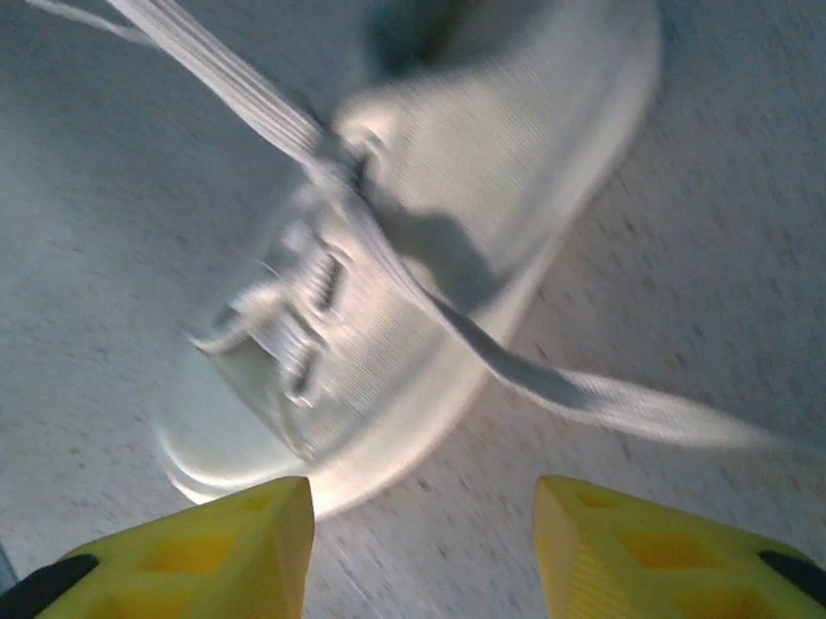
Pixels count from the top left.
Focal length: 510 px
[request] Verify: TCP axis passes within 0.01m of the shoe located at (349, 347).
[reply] Nope.
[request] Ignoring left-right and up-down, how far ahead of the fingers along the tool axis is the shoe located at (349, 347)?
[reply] 6.8cm.
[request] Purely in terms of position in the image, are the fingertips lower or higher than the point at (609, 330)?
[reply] Lower.
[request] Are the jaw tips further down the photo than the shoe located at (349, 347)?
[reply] Yep.
